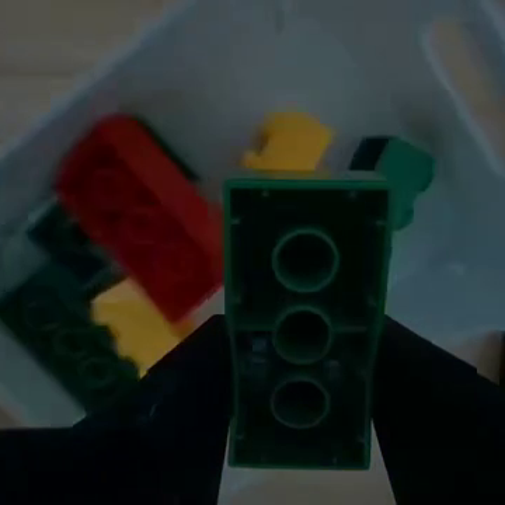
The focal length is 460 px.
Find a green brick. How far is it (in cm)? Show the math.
Pixel: (306, 229)
Edge pixels: (227, 323), (380, 323)
Apparent size = 380 − 227 = 153 px
True size ≈ 3.1 cm
Depth = focal length × true size / apparent size = 460 × 3.1 / 153 = 9.3 cm
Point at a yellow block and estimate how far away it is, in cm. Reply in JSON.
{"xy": [295, 138], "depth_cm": 16.2}
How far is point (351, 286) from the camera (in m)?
0.090
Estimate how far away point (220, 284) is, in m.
0.152
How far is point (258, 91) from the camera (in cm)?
18.8
